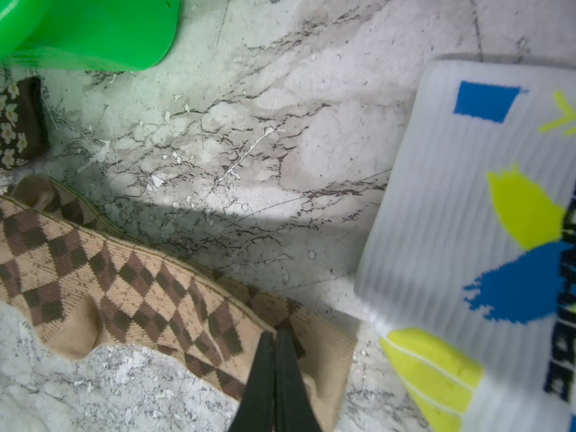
> Which is the far one, the point at (73, 365) or the point at (340, 56)?
the point at (73, 365)
> Could you check which is nearer to the camera, the point at (117, 302) or the point at (553, 417)?
the point at (553, 417)
> I need to know: is the white patched sock at (461, 208) over 20 centimeters from the camera?
no
> What depth would a depth sensor at the camera report for the point at (88, 385) (centimeters)?
roughly 21.9 centimeters
> With the point at (454, 39) as zero, what's the depth of the point at (131, 287) (centimeters)?
roughly 4.5 centimeters
> Estimate the distance that separates the white patched sock at (461, 208) and the point at (553, 417). (Unit: centimeters)
roughly 8.5 centimeters
